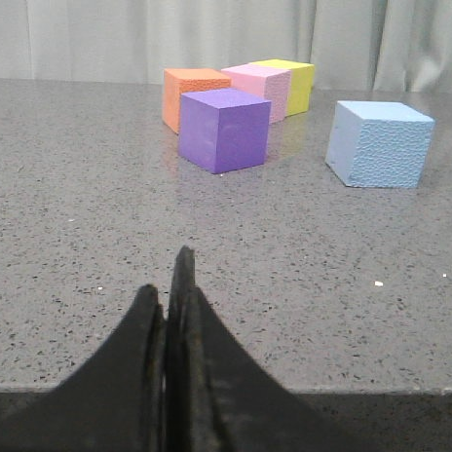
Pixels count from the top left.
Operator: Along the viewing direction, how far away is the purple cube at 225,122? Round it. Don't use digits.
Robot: forty-one centimetres
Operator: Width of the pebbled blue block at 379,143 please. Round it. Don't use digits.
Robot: eight centimetres
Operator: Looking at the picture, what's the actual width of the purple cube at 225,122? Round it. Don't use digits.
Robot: eight centimetres
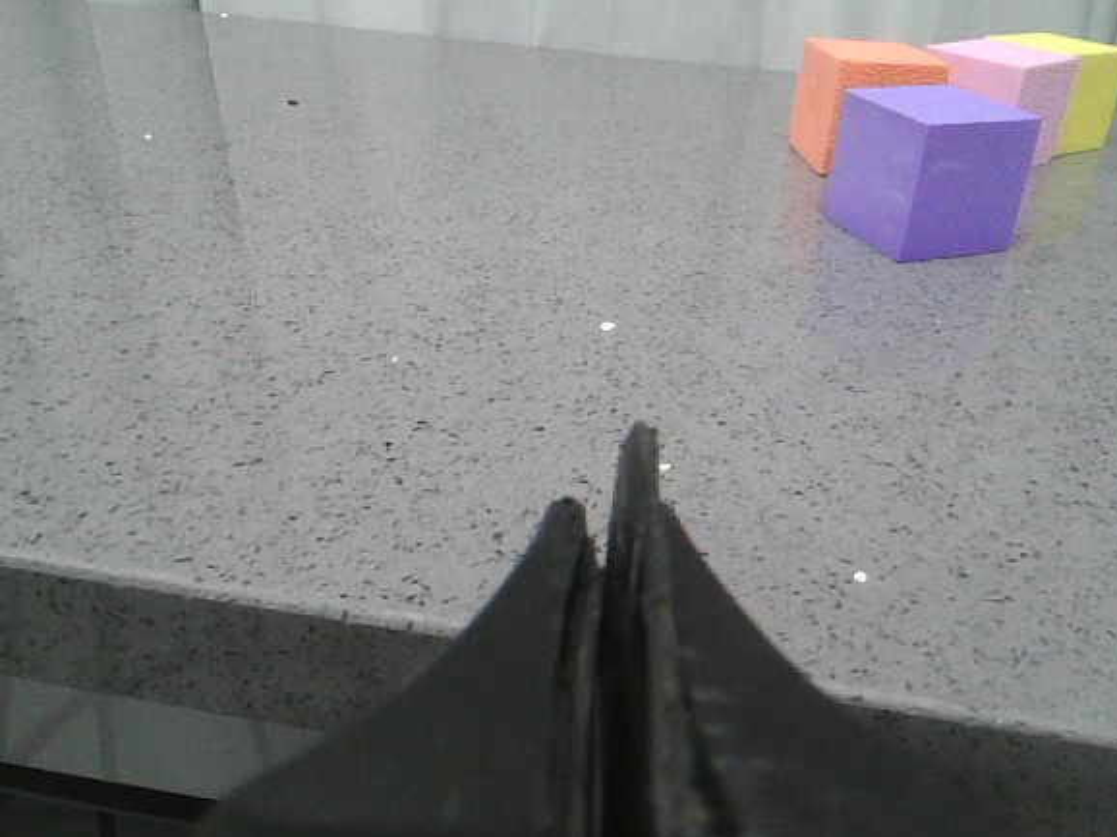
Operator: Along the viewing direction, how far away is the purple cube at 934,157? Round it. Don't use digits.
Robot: thirty-eight centimetres
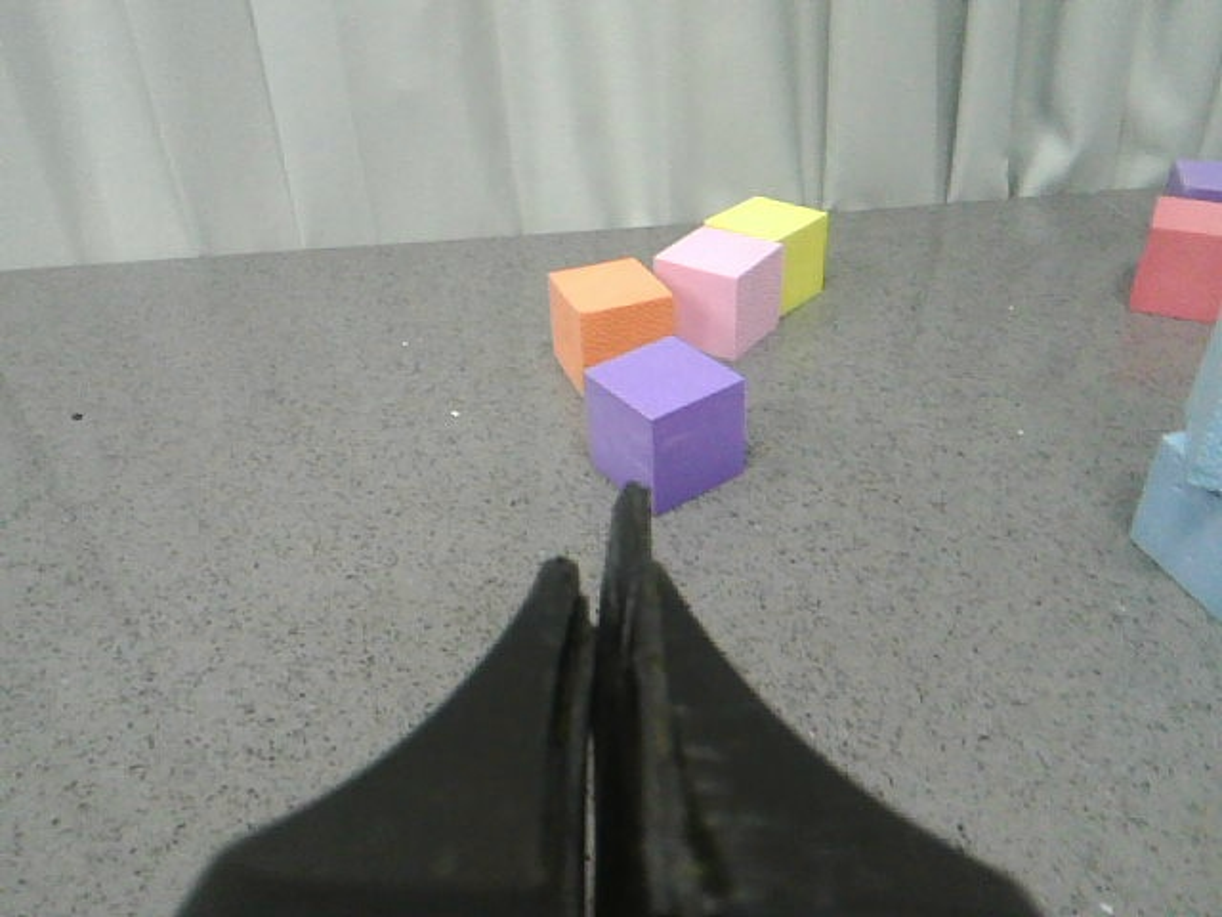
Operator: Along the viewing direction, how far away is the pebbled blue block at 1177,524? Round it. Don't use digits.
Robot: forty-one centimetres
